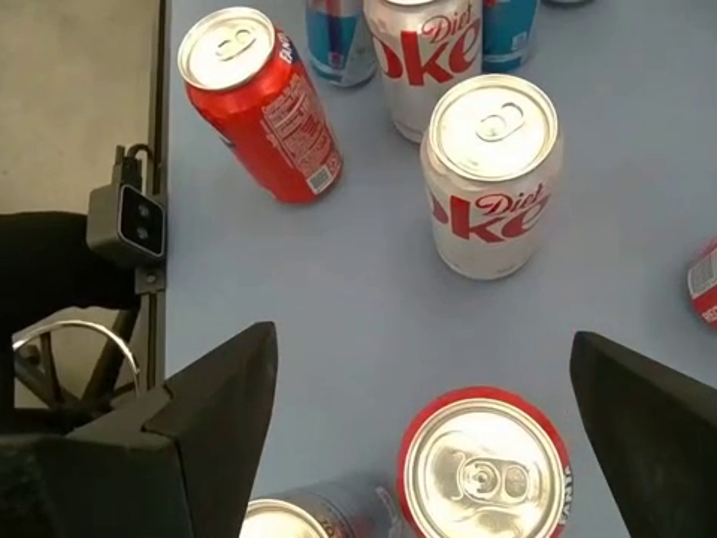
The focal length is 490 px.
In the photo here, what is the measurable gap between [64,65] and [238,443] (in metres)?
2.111

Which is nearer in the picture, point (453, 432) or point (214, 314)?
point (453, 432)

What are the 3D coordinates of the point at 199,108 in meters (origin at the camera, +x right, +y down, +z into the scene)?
(-0.086, -0.087, 0.266)

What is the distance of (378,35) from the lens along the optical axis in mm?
265

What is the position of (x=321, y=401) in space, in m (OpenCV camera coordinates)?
(-0.022, 0.083, 0.305)

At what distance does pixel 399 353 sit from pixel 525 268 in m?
0.096

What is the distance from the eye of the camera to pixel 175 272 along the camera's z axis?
14.31 inches

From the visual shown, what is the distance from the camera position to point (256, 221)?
362mm

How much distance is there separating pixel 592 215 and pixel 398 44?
0.163 meters

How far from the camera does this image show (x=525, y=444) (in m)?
0.164

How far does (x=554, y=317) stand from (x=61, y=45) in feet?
6.951

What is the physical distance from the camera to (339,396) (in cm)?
30.3

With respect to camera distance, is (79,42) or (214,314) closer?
(214,314)

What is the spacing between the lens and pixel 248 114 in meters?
0.263

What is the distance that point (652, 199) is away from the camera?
0.299m

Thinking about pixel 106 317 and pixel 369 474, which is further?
pixel 106 317

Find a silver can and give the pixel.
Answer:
(289,525)

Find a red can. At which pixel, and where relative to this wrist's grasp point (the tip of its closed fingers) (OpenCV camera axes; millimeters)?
[483, 471], offset (26, 51, 55)

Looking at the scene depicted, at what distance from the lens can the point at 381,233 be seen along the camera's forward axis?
335 millimetres
